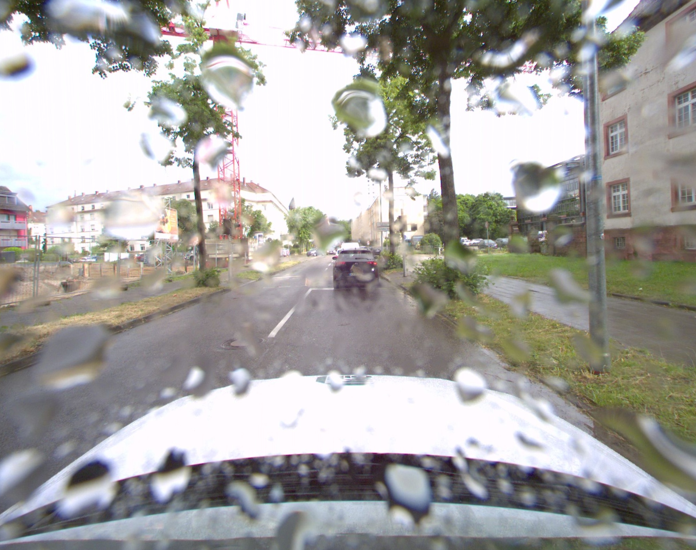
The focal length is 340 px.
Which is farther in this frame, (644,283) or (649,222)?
(649,222)

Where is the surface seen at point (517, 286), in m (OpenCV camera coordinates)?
(5.24, 0.31, 10.71)

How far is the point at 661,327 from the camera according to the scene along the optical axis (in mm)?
5402

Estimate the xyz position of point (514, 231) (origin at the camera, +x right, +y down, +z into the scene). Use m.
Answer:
(14.57, -3.82, 30.00)

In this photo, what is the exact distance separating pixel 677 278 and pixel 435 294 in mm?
6340

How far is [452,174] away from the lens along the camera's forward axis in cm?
928

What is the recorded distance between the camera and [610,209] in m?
19.4

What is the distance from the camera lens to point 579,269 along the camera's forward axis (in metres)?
12.9

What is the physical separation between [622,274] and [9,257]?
63317 millimetres

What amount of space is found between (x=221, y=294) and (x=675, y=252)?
20.0 metres

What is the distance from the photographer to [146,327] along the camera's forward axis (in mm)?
7373

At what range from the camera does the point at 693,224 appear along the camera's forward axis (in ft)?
48.7

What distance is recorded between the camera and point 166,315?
348 inches

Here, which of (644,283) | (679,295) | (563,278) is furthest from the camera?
(563,278)

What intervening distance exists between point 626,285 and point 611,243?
43.2 feet

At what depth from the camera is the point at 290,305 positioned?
9.34 meters

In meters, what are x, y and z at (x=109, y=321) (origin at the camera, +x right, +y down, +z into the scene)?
(-5.17, 0.97, 7.31)

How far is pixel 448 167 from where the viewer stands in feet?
30.1

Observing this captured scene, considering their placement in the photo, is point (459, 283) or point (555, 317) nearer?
point (555, 317)

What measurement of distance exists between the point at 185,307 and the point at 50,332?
13.1 feet

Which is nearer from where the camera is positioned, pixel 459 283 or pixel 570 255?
pixel 459 283

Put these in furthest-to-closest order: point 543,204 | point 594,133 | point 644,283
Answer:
point 543,204 → point 644,283 → point 594,133

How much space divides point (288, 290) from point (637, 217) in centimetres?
1811
